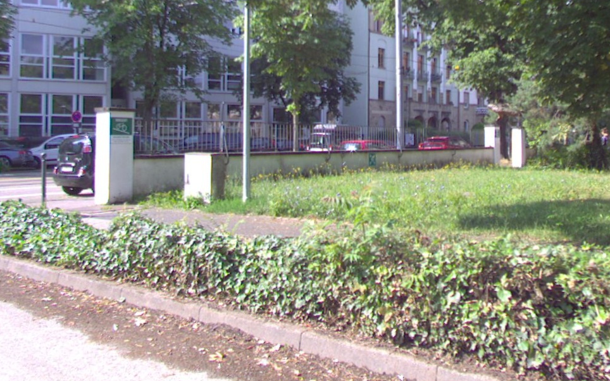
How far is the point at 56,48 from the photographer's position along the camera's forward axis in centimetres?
4102

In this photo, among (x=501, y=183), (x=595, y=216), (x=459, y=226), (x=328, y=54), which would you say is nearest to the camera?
(x=459, y=226)

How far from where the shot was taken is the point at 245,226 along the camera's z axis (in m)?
10.1

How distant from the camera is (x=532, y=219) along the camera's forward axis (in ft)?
27.8

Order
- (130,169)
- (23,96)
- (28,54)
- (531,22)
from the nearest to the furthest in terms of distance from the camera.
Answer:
1. (531,22)
2. (130,169)
3. (23,96)
4. (28,54)

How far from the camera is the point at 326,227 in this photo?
962 cm

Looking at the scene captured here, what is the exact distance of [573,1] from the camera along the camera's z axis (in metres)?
11.4

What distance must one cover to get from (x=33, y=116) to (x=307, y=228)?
117 feet

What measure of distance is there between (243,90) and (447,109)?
2909cm

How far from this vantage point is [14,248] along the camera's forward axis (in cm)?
703

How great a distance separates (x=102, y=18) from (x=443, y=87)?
144 ft

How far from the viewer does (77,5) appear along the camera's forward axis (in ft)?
114

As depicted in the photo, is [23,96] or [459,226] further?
[23,96]

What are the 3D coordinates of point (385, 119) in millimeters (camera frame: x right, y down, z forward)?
(8470, -7164, 65350)

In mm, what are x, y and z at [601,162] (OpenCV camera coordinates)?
(10204, -889, 20886)

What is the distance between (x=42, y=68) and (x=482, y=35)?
3057 cm

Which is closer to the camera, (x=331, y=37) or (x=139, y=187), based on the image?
(x=139, y=187)

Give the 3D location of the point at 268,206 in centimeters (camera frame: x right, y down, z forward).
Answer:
(-63, 26, 1161)

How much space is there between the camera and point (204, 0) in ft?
112

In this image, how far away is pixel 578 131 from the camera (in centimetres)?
1869

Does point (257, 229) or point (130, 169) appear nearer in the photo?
point (257, 229)

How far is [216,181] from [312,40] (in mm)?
11477

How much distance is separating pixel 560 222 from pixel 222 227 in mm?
5090
